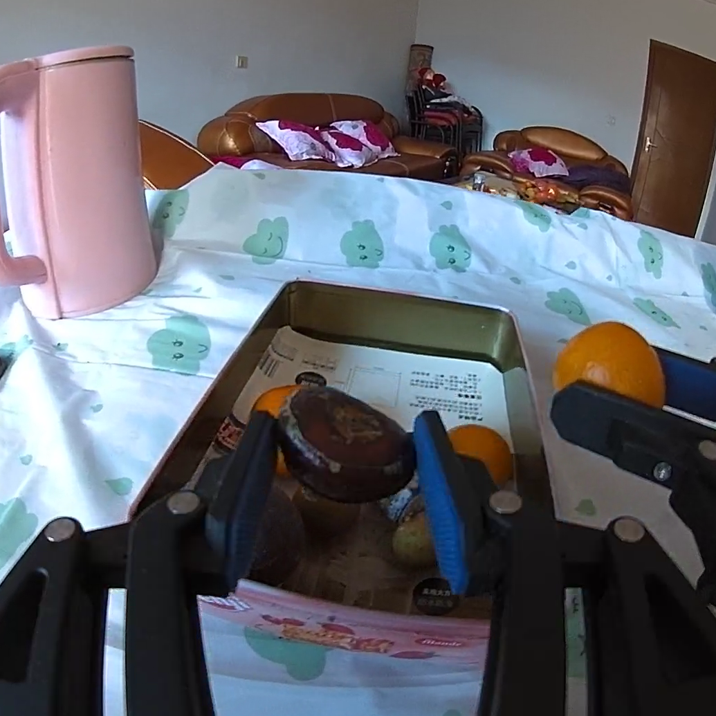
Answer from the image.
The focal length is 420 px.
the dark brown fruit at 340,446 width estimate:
1.5 inches
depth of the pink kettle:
11.4 inches
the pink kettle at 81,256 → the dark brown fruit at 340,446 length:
11.4 inches
